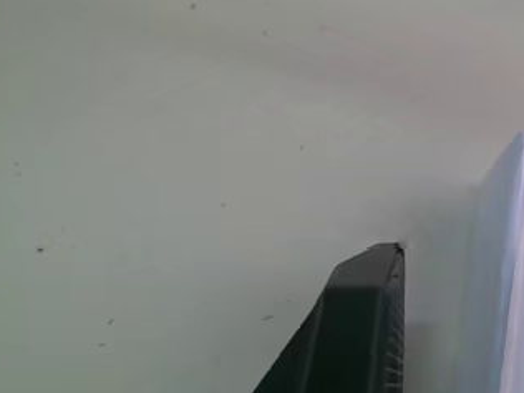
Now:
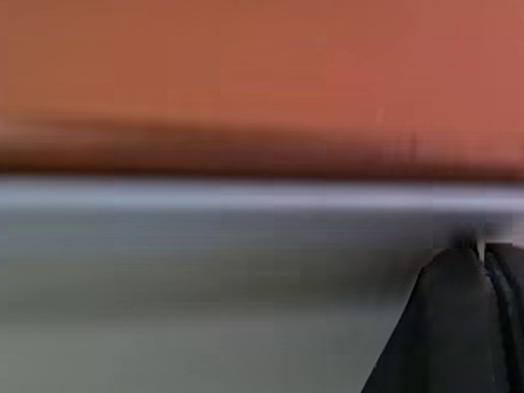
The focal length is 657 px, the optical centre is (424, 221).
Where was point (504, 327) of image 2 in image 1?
on the gripper
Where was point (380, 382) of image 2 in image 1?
on the gripper
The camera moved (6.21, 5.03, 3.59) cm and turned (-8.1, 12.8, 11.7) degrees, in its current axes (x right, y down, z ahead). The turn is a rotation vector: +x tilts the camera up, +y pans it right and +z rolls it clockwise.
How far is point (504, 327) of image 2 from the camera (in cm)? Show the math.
In image 1: it moves with the camera, so can't triangulate
Depth ≈ 7.2 cm
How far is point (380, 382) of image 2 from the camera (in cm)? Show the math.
In image 1: it moves with the camera, so can't triangulate
Depth ≈ 6.7 cm
